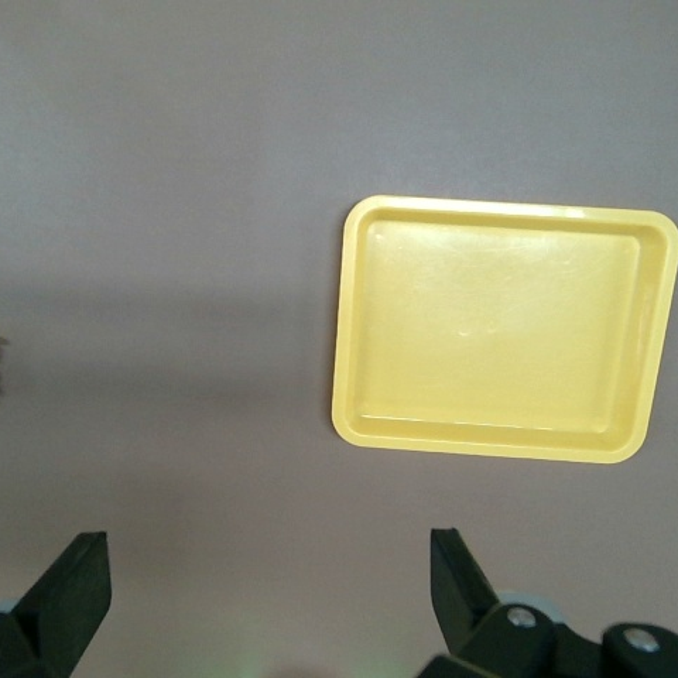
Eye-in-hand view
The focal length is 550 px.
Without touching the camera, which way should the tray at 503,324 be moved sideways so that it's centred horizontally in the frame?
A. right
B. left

B. left

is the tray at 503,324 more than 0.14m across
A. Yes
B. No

A. Yes

